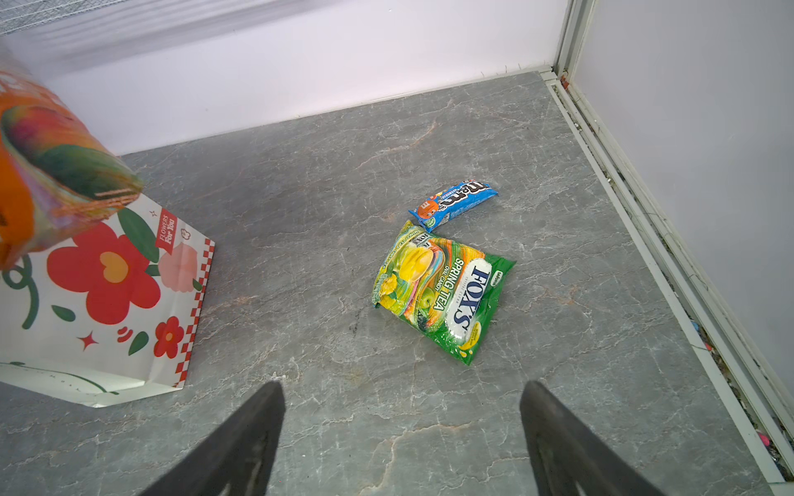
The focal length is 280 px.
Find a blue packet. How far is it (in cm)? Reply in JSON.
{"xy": [450, 202], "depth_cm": 38.3}
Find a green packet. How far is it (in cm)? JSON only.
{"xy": [439, 281], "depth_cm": 32.4}
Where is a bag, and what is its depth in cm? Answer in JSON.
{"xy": [100, 300], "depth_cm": 27.3}
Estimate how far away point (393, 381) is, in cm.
31.0
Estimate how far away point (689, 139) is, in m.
0.346
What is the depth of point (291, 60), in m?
0.571
